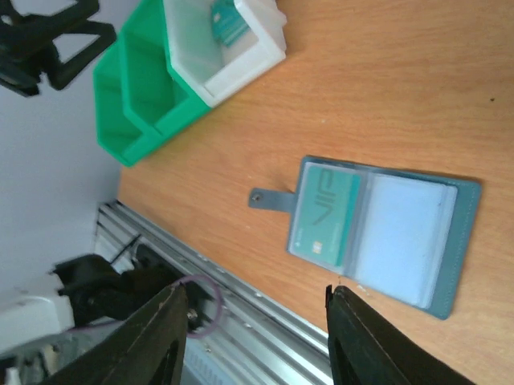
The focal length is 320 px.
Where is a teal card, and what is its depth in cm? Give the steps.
Position in the image: (329, 188)
Opposite edges: (313, 259), (334, 167)
Size in the image = √((334 - 313)² + (259 - 167)²) = 94 px
Physical size ≈ 9.0 cm
Distance from the camera = focal length × physical size / size in the image = 320 × 9.0 / 94 = 30.6 cm
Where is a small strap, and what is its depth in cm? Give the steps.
Position in the image: (267, 200)
Opposite edges: (270, 209), (273, 190)
Size in the image = √((273 - 270)² + (209 - 190)²) = 19 px
Physical size ≈ 2.0 cm
Distance from the camera = focal length × physical size / size in the image = 320 × 2.0 / 19 = 33.7 cm
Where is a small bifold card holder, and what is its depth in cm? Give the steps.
Position in the image: (389, 228)
Opposite edges: (250, 198), (465, 252)
Size in the image = √((465 - 250)² + (252 - 198)²) = 222 px
Physical size ≈ 18.6 cm
Distance from the camera = focal length × physical size / size in the image = 320 × 18.6 / 222 = 26.8 cm
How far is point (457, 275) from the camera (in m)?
0.225
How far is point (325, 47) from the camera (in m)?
0.316
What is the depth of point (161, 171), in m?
0.533
